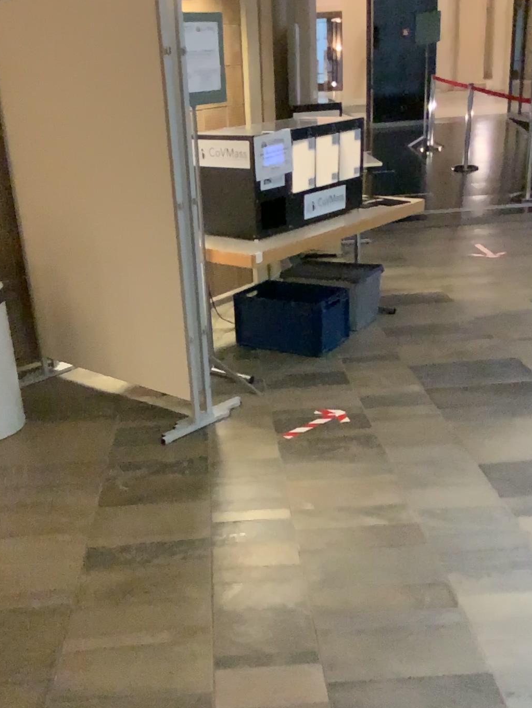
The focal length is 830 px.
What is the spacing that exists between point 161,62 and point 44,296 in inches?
60.8

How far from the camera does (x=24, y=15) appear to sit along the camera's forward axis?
3881mm

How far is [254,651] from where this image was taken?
7.70 feet

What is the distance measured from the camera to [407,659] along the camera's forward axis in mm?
2288

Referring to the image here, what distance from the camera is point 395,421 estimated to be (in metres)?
3.85

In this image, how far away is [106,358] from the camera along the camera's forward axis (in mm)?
4192

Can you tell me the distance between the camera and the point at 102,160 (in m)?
3.74

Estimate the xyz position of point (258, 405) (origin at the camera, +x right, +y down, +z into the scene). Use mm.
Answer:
(-36, 259, 4128)

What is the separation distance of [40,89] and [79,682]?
9.13 ft

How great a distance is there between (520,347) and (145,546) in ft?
8.81

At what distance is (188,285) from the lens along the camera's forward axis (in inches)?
145

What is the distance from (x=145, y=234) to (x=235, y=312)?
133cm

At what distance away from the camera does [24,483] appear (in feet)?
11.2

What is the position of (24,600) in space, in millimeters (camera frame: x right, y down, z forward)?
(-786, 804, 2627)

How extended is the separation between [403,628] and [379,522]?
24.0 inches

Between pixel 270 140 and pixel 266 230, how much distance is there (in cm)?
47

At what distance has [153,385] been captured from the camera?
4.04 m

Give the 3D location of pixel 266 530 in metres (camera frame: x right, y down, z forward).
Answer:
(0.00, 0.64, 2.98)
